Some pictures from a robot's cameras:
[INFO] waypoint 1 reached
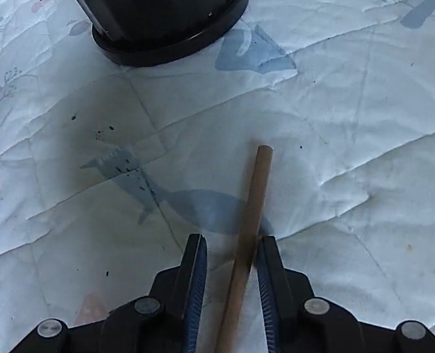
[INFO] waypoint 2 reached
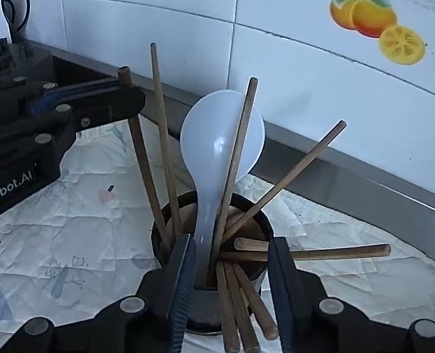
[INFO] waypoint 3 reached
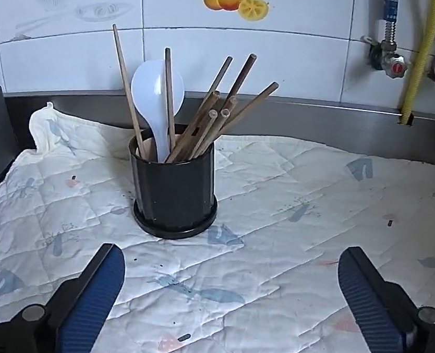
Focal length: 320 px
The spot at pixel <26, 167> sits 52 cm from the camera.
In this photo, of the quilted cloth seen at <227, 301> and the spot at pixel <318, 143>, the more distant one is the spot at pixel <318, 143>.
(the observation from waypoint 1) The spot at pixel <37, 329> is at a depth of 7 cm.
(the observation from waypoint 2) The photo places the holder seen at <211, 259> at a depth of 29 cm.
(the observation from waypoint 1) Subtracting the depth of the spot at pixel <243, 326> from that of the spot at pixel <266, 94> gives 4 cm.
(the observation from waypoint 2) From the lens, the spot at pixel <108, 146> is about 49 cm away.
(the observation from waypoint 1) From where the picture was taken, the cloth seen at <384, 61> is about 15 cm away.
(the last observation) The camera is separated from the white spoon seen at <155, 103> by 41 cm.
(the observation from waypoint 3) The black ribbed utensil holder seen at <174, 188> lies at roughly 36 cm from the camera.
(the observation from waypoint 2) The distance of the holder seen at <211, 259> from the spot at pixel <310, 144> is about 17 cm.
